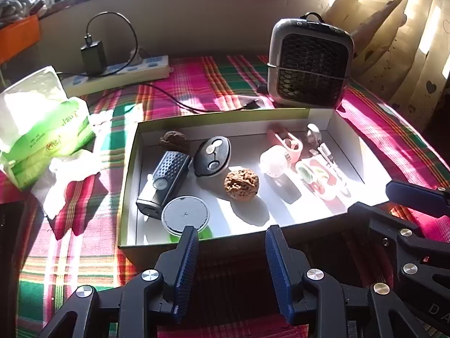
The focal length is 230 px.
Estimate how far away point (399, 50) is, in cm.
50.2
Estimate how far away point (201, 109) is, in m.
0.31
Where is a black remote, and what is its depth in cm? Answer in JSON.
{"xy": [166, 182], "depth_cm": 18.5}
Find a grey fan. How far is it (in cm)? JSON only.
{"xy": [311, 65], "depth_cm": 26.6}
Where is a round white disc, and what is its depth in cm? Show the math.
Location: (185, 216)
Edge pixels: (161, 221), (208, 209)
Apparent span = sqrt((208 - 161)^2 + (221 - 209)^2) = 49 px
Actual span: about 3.4 cm
Depth = focal length * actual span / apparent span = 230 * 3.4 / 49 = 16.0 cm
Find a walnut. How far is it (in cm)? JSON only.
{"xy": [240, 184], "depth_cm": 18.9}
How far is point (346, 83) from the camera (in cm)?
27.8
